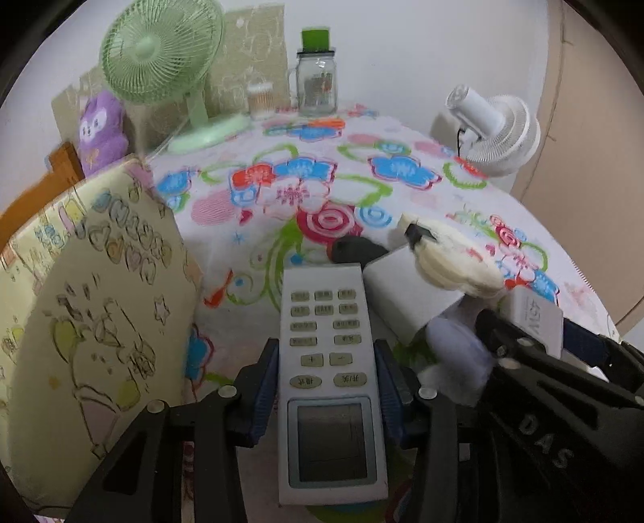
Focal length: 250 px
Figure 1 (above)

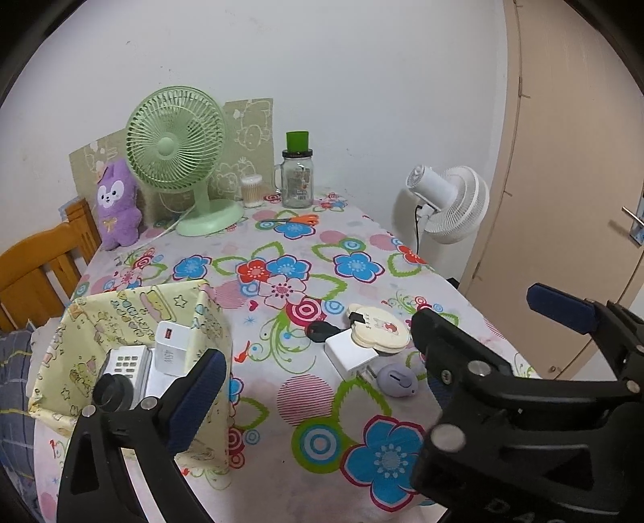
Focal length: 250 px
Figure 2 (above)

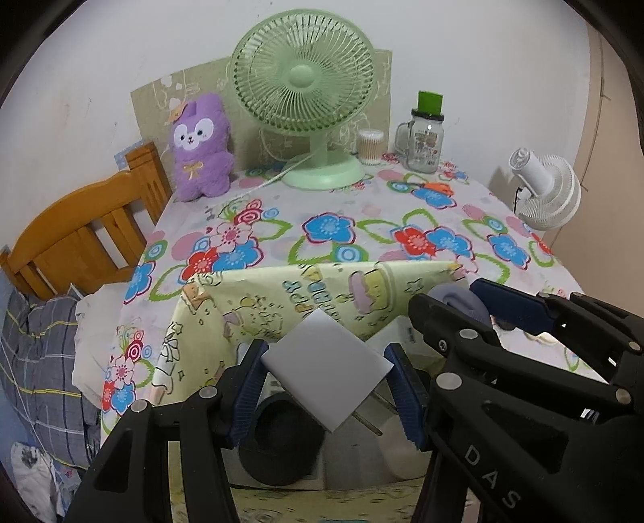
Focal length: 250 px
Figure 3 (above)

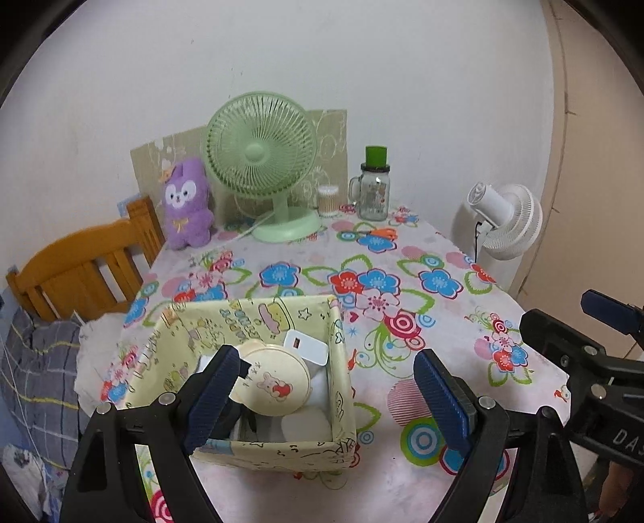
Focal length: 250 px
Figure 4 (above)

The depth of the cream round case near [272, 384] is 8 inches.
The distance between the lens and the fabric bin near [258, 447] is 5 inches.
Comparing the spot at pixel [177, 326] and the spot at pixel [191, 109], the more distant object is the spot at pixel [191, 109].
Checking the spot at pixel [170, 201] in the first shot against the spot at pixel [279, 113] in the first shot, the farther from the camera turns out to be the spot at pixel [279, 113] in the first shot.
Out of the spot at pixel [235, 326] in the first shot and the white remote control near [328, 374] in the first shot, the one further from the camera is the spot at pixel [235, 326] in the first shot.
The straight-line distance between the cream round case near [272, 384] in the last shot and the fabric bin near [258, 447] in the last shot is 3 inches.
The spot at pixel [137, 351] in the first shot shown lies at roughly 3 inches from the camera.
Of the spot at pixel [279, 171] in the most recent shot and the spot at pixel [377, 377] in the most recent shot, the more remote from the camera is the spot at pixel [279, 171] in the most recent shot.
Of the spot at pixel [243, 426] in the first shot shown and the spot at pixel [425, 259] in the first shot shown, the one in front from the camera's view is the spot at pixel [243, 426] in the first shot shown.
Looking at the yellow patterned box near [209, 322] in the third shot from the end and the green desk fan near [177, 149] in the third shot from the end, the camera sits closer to the yellow patterned box.
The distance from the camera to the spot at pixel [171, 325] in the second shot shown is 8 inches.
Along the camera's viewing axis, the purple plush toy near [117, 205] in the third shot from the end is 16 inches out.
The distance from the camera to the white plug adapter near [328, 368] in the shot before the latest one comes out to 4 inches.
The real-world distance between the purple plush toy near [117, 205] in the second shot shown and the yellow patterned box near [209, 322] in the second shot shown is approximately 19 inches.
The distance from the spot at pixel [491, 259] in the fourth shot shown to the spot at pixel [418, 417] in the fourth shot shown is 45 inches.
